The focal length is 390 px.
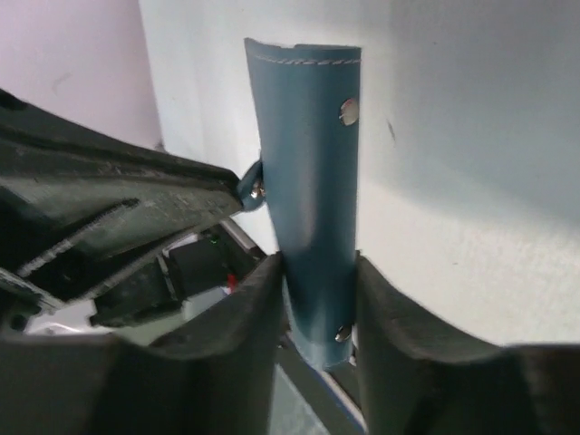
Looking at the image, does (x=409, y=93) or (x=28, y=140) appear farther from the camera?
(x=409, y=93)

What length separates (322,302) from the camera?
0.120m

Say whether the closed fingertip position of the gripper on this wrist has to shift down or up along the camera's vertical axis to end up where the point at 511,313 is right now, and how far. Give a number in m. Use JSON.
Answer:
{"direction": "down", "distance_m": 0.025}

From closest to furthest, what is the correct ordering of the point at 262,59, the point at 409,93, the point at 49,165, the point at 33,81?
the point at 262,59, the point at 49,165, the point at 409,93, the point at 33,81

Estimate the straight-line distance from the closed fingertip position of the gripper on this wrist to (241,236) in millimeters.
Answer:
295

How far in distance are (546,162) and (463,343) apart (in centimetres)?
10.2

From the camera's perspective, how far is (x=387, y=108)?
196 mm

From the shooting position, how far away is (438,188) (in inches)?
7.15

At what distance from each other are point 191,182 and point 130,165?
2.0 cm

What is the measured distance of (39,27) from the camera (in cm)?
54.6

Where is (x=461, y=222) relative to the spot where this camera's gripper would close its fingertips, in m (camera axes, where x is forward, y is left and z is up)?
(0.026, -0.069, 0.015)

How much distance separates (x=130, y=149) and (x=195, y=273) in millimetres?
322

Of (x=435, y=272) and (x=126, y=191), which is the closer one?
(x=126, y=191)

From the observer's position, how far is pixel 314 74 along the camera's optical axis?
0.299 ft

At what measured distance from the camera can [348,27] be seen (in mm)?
206

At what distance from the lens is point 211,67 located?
0.385 meters

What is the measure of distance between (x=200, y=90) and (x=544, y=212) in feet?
1.213

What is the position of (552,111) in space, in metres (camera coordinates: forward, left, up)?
(0.128, -0.092, 0.037)

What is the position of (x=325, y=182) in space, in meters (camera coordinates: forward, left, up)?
(0.103, -0.010, 0.009)

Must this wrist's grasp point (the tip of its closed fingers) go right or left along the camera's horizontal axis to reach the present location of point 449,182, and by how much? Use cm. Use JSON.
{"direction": "right", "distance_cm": 6.3}

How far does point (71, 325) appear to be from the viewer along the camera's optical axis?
386mm

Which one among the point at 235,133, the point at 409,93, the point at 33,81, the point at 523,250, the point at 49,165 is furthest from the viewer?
the point at 33,81

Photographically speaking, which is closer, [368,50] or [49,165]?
[49,165]

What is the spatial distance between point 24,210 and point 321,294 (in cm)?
10.3

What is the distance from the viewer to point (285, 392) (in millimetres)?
440

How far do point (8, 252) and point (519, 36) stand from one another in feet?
0.629

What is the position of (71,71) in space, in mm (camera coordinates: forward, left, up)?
(585, 314, 211)
